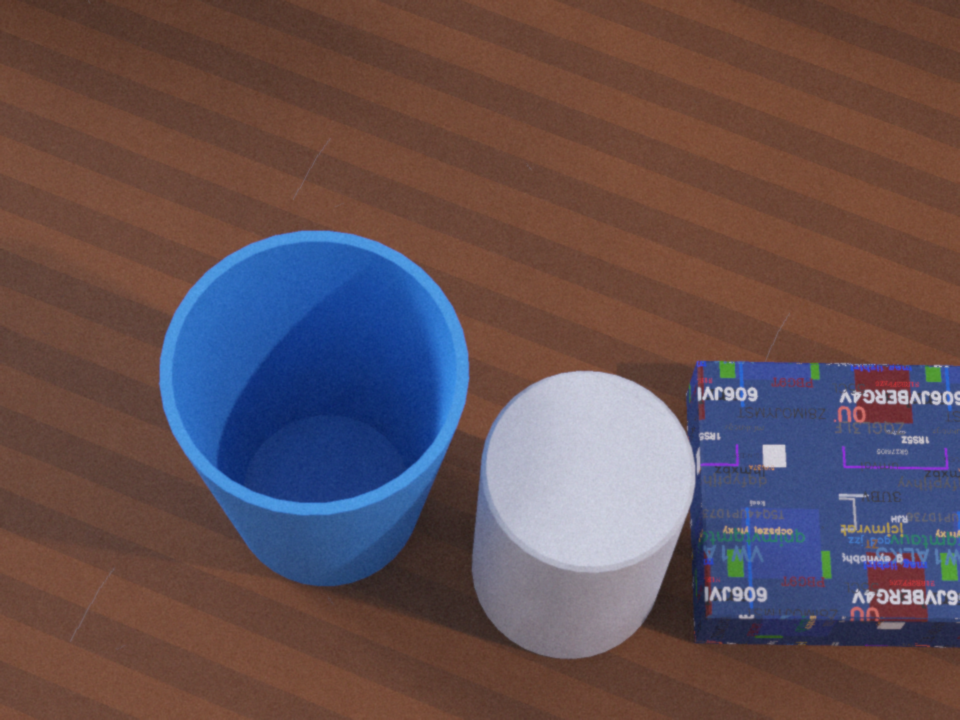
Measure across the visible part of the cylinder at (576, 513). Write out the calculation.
True span ≈ 5.2 cm
Edges: (480, 478), (672, 549)
Span in pixels = √((672 − 480)² + (549 − 478)²) = 205 px
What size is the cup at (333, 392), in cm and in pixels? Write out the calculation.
True span ≈ 7.6 cm
Edges: (204, 480), (454, 311)
Span in pixels = √((454 − 204)² + (480 − 311)²) = 302 px
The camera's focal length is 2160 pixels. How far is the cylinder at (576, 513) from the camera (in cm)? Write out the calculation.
Distance = focal length × true span ÷ span in pixels = 2160 × 5.2 ÷ 205 = 54.8 cm
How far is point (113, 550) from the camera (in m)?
0.62
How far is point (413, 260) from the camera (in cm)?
65.8
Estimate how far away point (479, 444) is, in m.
0.64
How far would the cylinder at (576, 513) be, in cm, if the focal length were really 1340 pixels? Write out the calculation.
Distance = focal length × true span ÷ span in pixels = 1340 × 5.2 ÷ 205 = 34.0 cm
